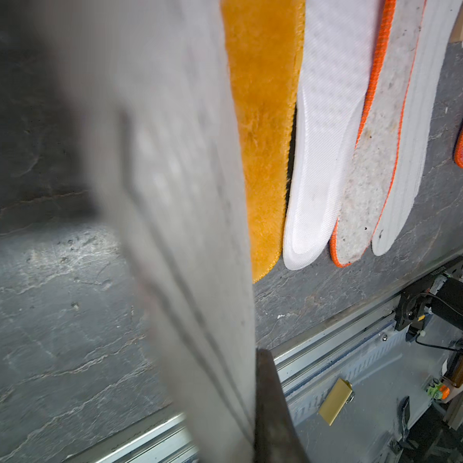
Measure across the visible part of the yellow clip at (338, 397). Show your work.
True size ≈ 5.3 cm
Endpoints: (324, 419), (349, 382)
Apparent size = √((349 - 324)² + (419 - 382)²) = 45 px
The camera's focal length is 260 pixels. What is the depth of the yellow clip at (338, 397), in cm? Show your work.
Depth = focal length × true size / apparent size = 260 × 5.3 / 45 = 30.6 cm
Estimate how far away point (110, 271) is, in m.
0.137
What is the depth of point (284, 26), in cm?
13.3
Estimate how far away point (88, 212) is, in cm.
12.2
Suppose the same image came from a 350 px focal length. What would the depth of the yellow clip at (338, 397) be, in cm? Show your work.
Depth = focal length × true size / apparent size = 350 × 5.3 / 45 = 41.2 cm
